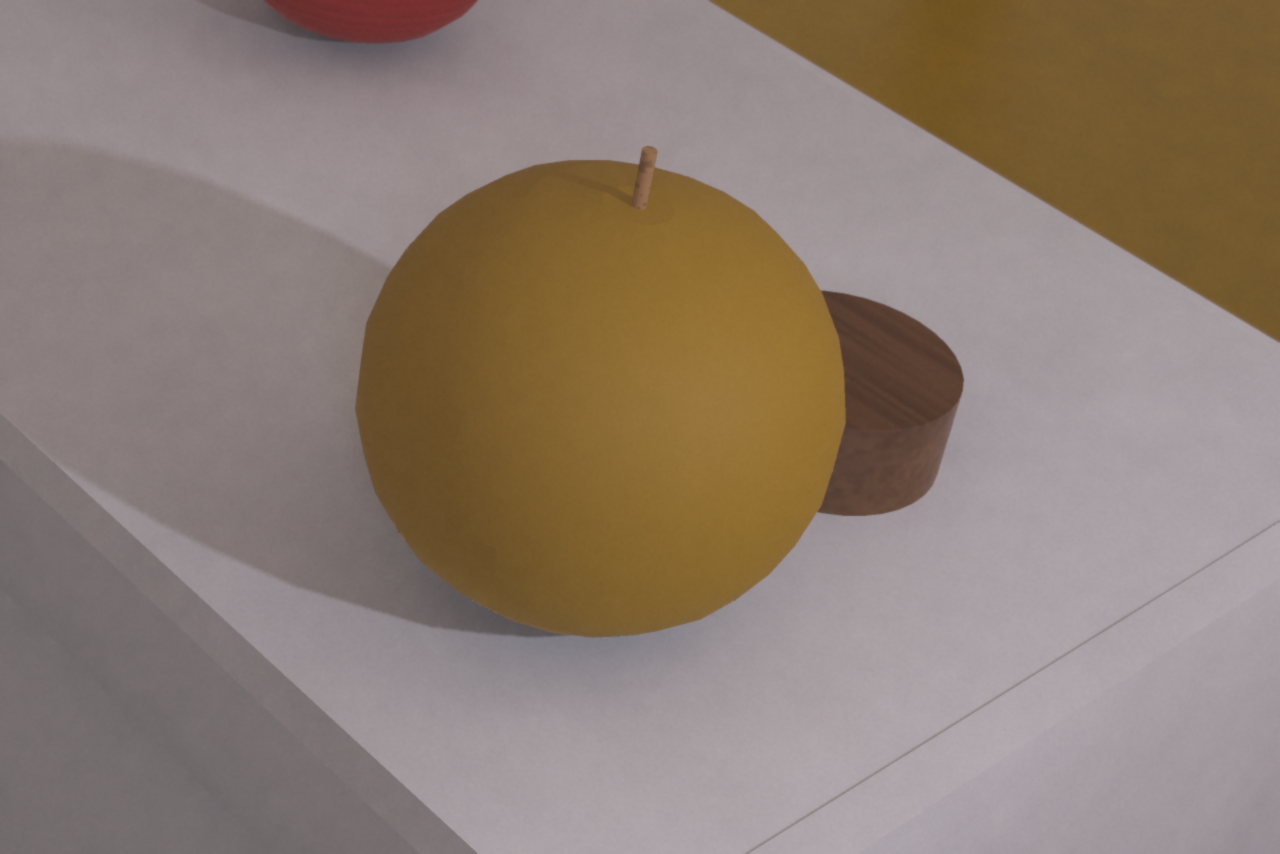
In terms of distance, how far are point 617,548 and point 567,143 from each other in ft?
0.65

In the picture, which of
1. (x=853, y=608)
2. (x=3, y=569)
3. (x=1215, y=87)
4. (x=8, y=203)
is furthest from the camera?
(x=1215, y=87)

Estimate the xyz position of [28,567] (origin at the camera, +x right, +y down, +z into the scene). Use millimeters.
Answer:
(-157, 36, 618)

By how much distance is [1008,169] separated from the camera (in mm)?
2673

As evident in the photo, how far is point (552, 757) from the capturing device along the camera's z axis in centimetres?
38.8

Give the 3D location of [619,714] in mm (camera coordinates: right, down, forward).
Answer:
(-3, 48, 399)

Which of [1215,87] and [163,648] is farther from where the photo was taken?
[1215,87]

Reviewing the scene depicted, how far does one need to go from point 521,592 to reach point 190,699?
8.58 inches

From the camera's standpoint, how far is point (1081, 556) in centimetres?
45.7

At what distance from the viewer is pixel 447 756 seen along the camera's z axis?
38.4 centimetres

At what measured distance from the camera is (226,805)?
581 mm

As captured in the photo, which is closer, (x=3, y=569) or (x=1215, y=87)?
(x=3, y=569)

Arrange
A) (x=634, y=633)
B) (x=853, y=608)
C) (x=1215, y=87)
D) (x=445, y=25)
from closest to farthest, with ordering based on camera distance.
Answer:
(x=634, y=633) < (x=853, y=608) < (x=445, y=25) < (x=1215, y=87)

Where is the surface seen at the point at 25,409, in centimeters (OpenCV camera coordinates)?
(-11.2, -0.3, 43.8)

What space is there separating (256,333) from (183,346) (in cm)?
1.5

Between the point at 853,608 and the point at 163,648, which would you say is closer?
the point at 853,608

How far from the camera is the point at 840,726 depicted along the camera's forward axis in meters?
0.41

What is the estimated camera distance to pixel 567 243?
37.5 centimetres

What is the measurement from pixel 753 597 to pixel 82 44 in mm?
225

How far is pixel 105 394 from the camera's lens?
1.464 feet

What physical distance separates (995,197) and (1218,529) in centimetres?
12.4

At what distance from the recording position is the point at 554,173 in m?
0.39

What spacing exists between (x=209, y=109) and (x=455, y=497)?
0.636ft
